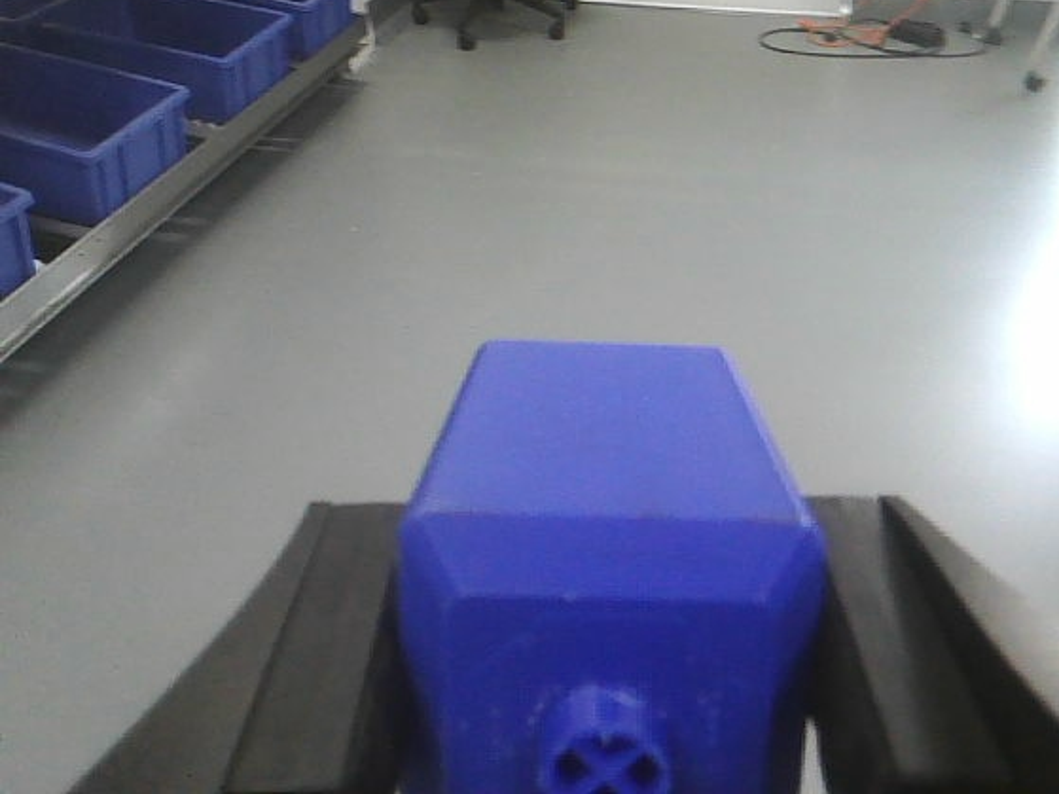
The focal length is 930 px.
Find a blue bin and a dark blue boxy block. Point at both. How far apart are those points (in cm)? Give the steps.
Blue bin: pixel (237, 65), depth ≈ 218.7 cm
Dark blue boxy block: pixel (612, 546), depth ≈ 8.8 cm
Gap across the image ≈ 103.5 cm
Depth gap = 218.7 − 8.8 = 209.9 cm
Total distance = √(gap across the image² + depth gap²) = √(103.5² + 209.9²) = 234.0 cm
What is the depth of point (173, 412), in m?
1.70
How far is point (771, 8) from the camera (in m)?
3.54
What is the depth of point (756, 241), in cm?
215.8
